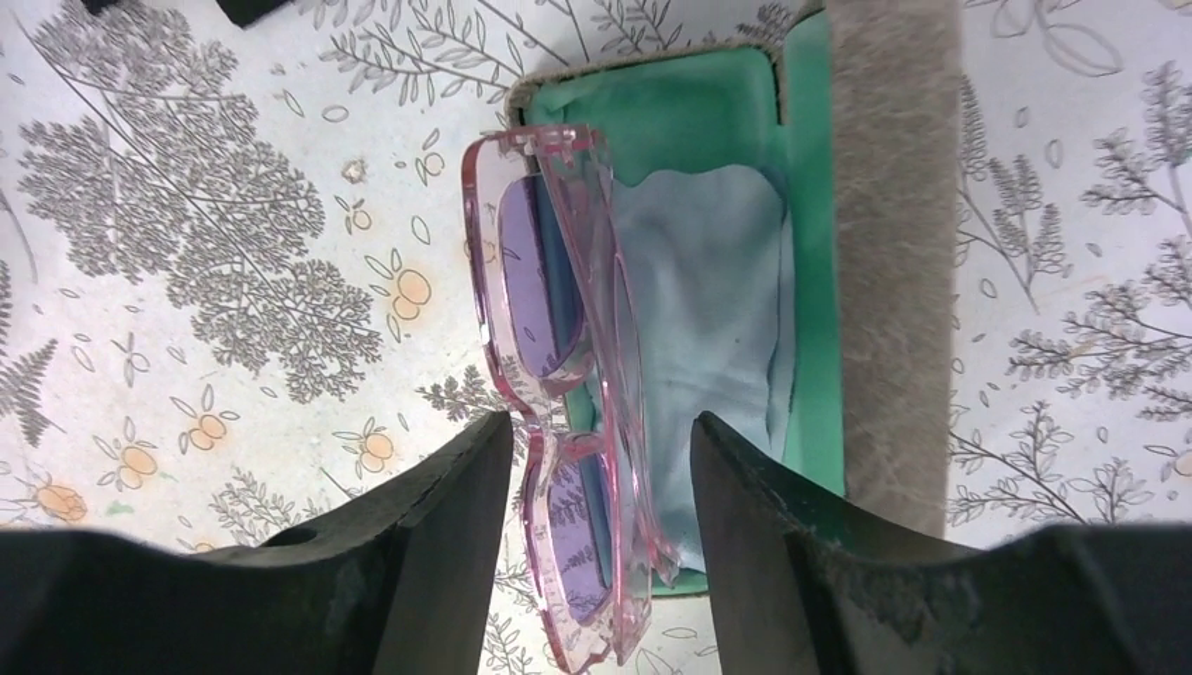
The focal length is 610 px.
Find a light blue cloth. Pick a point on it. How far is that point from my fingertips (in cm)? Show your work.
Where the fingertips would meet: at (598, 419), depth: about 14.9 cm
Light blue cloth: at (702, 224), depth: about 15.2 cm
Forward = object depth - fingertip depth = 15.2 - 14.9 = 0.3 cm
Right of the fingertips: about 2.6 cm
Down from the fingertips: about -4.8 cm
Distance = sqrt(forward^2 + right^2 + down^2) = sqrt(0.3^2 + 2.6^2 + (-4.8)^2) = 5.5 cm
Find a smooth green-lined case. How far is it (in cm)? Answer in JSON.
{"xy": [702, 111], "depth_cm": 14.6}
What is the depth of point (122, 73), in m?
0.170
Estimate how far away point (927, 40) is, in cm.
7.5
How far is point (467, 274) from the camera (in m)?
0.181
